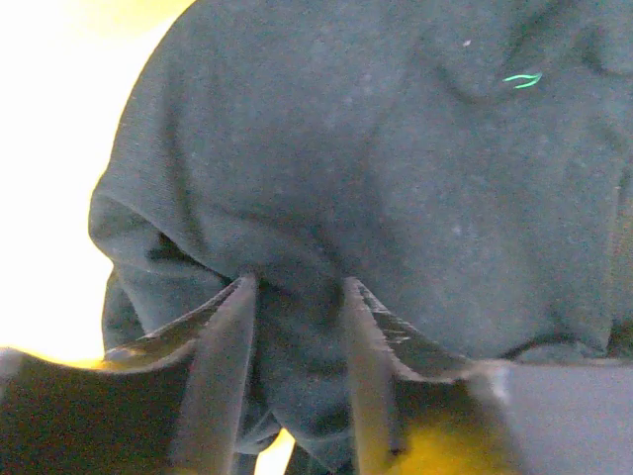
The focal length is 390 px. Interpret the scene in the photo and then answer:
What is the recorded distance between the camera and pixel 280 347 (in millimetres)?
156

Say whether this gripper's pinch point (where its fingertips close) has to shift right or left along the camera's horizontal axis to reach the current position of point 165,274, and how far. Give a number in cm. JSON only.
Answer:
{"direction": "left", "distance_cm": 5.1}

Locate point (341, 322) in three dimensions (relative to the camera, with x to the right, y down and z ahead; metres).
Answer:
(0.010, 0.032, 0.149)

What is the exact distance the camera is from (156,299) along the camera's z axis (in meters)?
0.148

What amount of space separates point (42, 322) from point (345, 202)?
147 mm

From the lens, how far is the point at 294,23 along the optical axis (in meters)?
0.141

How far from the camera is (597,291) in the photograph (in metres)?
0.168

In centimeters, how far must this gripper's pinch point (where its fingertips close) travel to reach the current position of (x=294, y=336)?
2.2

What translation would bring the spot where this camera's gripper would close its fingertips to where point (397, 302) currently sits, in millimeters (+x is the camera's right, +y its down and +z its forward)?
(40, 8, 10)

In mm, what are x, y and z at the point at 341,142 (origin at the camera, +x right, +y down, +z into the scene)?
(10, -38, 152)

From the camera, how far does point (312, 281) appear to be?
0.155m

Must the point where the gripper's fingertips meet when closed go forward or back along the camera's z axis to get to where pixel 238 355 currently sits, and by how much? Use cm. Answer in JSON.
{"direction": "back", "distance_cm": 4.0}

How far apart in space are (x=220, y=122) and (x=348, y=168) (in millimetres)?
53

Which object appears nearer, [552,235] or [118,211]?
[118,211]

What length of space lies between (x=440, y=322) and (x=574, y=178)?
3.35 inches

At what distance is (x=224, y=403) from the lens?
0.094 meters

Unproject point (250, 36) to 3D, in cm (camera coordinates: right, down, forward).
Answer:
(-2.4, -7.5, 14.2)

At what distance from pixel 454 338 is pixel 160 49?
0.160 metres

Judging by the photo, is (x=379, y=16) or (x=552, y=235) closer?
(x=379, y=16)

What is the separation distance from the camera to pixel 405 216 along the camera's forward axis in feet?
0.521

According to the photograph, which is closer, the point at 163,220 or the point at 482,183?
the point at 163,220

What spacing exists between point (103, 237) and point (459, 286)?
14.4 cm

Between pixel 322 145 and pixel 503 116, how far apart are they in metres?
0.076

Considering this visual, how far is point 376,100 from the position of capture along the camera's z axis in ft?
0.491

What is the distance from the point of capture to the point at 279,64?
145 mm
